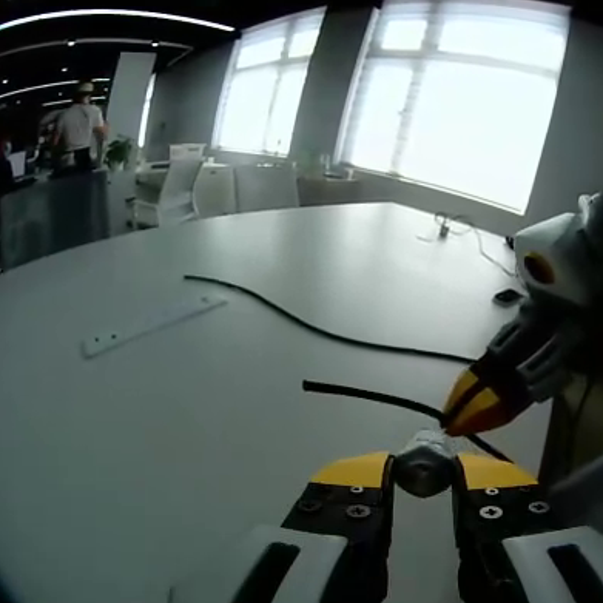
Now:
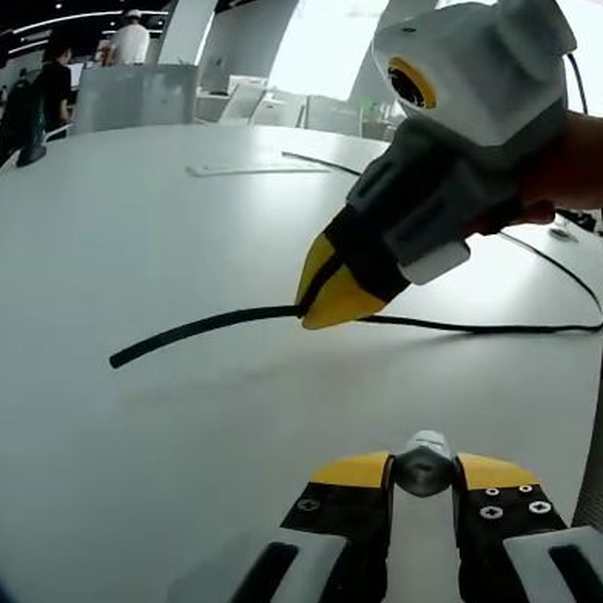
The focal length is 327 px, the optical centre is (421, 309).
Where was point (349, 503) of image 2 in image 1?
on the gripper
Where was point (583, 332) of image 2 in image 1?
hidden
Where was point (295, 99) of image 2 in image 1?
[237, 160]
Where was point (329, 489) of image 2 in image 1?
on the gripper
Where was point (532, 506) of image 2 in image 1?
on the gripper
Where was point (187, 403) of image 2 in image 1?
out of view
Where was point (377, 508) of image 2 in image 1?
on the gripper
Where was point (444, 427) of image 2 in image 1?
out of view
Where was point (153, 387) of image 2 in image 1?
out of view
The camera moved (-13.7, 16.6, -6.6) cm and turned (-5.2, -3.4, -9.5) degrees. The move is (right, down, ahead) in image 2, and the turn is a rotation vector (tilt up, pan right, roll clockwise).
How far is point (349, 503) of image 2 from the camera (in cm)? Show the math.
Match in image 1: it moves with the camera, so can't triangulate
Depth ≈ 7.4 cm
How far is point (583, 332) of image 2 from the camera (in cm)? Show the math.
Match in image 1: hidden, so can't triangulate
Depth ≈ 39.0 cm
